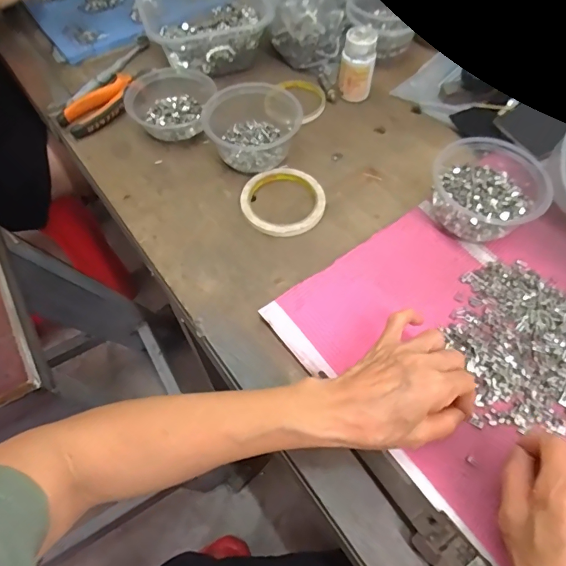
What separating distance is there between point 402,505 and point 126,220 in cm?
40.6

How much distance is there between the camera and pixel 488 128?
55.1 cm

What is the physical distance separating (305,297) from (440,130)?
12.17 inches

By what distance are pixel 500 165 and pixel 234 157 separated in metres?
0.304

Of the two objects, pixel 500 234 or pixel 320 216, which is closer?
pixel 500 234

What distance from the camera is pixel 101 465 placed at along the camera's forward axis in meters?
0.298

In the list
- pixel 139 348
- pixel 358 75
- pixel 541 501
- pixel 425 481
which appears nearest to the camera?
pixel 541 501

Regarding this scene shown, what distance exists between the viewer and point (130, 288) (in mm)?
1255

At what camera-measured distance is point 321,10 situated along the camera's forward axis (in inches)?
24.28

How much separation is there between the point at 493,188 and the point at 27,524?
0.494m

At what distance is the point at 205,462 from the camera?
1.045ft

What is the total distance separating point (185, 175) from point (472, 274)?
0.353 metres

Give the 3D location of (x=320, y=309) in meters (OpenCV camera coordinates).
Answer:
(0.038, 0.026, 0.435)

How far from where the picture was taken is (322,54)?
625 mm

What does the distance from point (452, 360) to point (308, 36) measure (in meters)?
0.482

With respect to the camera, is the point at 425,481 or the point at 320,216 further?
the point at 320,216

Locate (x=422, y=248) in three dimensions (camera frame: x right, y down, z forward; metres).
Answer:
(0.152, -0.037, 0.472)

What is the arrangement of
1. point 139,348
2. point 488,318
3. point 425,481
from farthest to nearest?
point 139,348 > point 488,318 > point 425,481

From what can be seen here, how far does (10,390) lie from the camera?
1.452 ft

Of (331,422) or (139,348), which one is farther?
(139,348)

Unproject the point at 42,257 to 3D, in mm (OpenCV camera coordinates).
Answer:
(-393, -41, 710)

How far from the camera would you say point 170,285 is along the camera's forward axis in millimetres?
459

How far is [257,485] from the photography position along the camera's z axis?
0.988m
